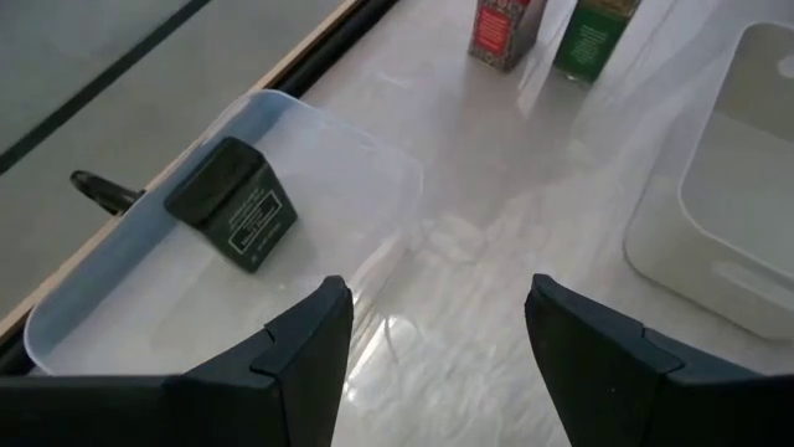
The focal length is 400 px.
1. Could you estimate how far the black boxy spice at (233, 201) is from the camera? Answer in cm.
23.4
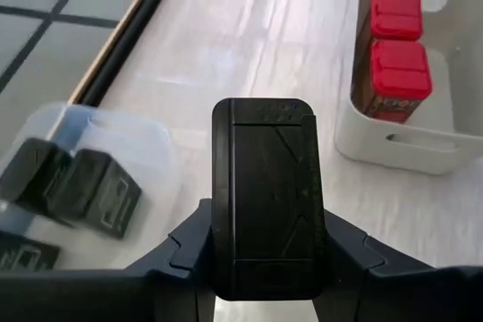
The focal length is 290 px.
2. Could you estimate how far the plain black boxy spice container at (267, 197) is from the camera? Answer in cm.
7.6
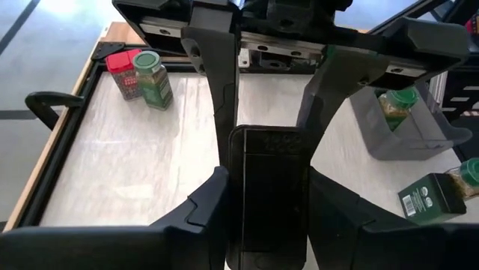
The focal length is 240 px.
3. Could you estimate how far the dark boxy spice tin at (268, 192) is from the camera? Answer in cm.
9.0
